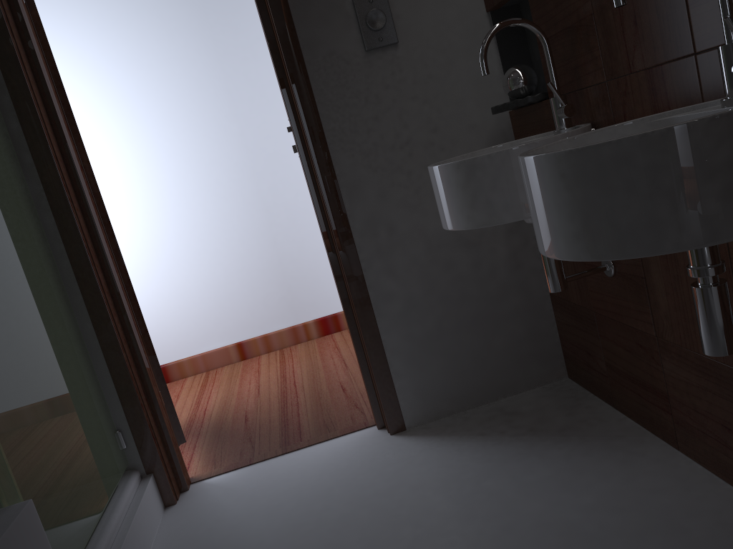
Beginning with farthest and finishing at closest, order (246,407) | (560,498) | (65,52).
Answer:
(65,52) → (246,407) → (560,498)

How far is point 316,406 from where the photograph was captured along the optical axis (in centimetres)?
264

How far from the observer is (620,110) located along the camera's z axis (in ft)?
4.75

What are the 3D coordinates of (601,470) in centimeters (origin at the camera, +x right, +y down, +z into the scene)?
(61, 51, 165)

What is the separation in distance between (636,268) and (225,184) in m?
2.48

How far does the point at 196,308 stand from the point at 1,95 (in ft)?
6.18

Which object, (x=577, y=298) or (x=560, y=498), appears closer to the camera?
(x=560, y=498)

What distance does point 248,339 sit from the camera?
12.0 feet

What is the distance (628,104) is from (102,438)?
171cm

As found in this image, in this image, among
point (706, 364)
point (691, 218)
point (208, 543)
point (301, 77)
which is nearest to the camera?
point (691, 218)

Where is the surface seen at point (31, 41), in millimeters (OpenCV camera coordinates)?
(-1017, -709, 1925)

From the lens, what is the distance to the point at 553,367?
7.34 ft

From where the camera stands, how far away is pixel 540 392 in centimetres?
220

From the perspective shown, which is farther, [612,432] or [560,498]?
[612,432]

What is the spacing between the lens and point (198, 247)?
356cm

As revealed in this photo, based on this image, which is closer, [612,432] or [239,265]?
[612,432]

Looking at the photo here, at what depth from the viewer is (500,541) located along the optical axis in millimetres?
1478

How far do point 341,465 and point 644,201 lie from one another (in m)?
1.49

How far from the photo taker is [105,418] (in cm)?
198

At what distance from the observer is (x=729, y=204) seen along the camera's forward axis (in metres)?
0.82

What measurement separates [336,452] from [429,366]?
43 cm

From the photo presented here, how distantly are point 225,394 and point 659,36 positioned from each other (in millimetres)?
2507

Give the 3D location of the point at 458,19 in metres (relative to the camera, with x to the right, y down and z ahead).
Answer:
(0.29, -0.81, 2.02)
